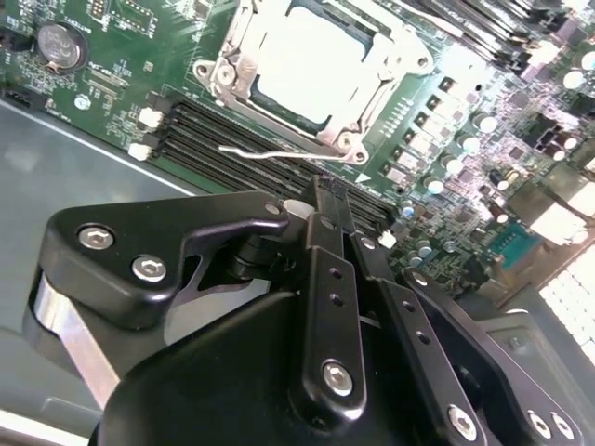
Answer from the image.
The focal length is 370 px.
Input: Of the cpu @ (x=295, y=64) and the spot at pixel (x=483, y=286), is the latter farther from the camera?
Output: Yes.
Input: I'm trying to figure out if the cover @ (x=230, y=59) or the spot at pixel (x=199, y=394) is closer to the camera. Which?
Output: The spot at pixel (x=199, y=394).
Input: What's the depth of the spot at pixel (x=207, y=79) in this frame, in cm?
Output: 18.8 cm.
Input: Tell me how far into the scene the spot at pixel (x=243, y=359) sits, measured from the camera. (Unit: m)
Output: 0.068 m.
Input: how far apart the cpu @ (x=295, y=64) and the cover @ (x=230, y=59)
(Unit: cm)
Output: 3.2 cm.
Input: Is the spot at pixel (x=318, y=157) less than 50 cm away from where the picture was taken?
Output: Yes.
